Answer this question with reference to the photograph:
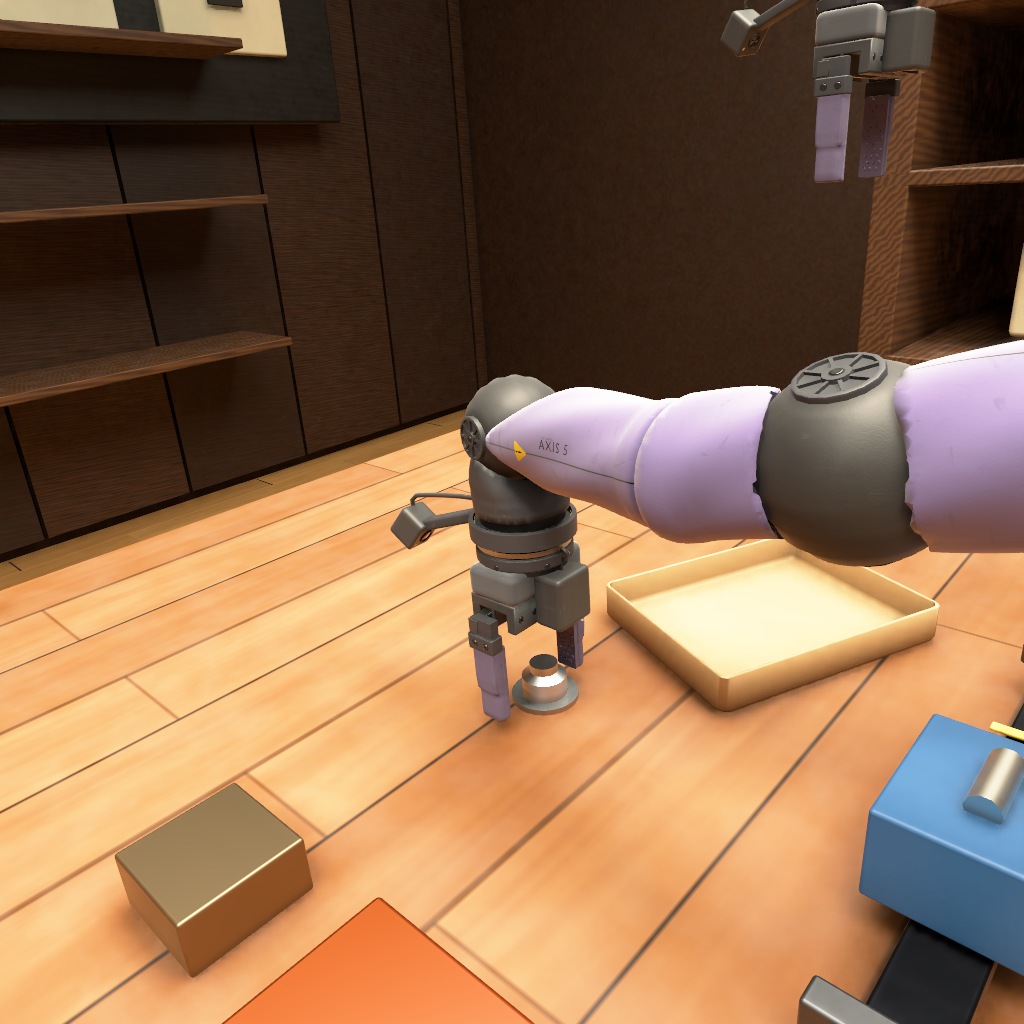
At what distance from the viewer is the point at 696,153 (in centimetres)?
321.9

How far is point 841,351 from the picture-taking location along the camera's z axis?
308.3cm

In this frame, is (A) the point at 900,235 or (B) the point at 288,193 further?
(B) the point at 288,193

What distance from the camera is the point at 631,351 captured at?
12.247ft

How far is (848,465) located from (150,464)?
10.651ft

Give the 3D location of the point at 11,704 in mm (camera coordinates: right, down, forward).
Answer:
(-379, 146, 612)

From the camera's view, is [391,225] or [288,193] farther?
[391,225]

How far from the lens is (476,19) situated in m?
3.721

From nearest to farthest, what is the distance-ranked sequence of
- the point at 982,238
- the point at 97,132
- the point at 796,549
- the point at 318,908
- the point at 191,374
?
the point at 318,908, the point at 796,549, the point at 982,238, the point at 97,132, the point at 191,374

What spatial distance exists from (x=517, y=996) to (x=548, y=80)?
12.616 feet

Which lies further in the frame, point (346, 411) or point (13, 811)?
point (346, 411)

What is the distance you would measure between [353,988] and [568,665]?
0.357 meters

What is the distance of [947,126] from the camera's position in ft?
5.466

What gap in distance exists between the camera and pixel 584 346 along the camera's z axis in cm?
390.8

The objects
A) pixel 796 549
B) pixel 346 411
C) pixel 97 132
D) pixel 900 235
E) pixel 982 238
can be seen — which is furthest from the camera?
pixel 346 411

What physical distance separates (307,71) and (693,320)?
6.007 feet

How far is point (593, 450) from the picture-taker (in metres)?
0.386

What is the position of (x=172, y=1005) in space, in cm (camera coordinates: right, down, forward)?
(-15.7, 22.8, 37.4)

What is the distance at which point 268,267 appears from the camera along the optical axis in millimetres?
3337

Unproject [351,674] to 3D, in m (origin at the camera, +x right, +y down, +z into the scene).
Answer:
(-0.123, 0.125, 0.620)

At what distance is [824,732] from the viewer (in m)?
0.522

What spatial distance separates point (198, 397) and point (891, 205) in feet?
8.493

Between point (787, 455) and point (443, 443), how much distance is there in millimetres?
880
